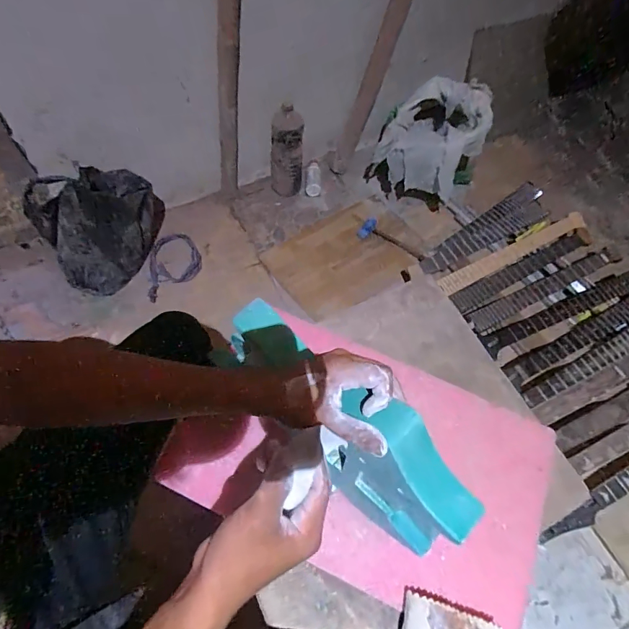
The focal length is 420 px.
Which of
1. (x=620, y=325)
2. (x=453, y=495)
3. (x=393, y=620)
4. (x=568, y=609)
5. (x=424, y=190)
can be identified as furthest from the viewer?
(x=424, y=190)

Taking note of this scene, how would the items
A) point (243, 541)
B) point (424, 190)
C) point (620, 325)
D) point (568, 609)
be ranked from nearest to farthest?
point (243, 541) → point (568, 609) → point (620, 325) → point (424, 190)

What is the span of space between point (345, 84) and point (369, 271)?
59.2 cm

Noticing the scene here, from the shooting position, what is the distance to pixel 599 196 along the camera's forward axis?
1.559m

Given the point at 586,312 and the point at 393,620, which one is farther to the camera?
the point at 586,312

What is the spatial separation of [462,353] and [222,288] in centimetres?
74.9

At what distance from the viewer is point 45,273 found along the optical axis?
1.177 m

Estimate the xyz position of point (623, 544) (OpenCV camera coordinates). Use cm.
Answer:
(70.3, 52.4, 98.0)

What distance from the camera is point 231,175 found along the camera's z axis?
4.444 ft

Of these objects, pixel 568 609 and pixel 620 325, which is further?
pixel 620 325

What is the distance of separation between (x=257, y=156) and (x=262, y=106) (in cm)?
14.8

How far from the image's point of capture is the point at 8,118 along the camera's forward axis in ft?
3.329

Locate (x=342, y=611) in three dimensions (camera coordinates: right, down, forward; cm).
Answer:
(3.6, 38.7, 54.8)

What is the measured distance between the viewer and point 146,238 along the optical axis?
44.97 inches

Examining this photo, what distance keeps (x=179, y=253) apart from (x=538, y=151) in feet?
4.345

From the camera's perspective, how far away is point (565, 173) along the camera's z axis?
157.6 centimetres

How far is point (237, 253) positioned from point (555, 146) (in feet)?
3.916

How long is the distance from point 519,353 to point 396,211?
621 millimetres

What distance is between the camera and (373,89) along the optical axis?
4.599 feet

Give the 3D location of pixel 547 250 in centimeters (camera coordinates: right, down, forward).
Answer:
(68.0, -18.6, 126.9)

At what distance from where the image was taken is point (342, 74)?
1301 millimetres

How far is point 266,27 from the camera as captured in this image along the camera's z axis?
109.2cm
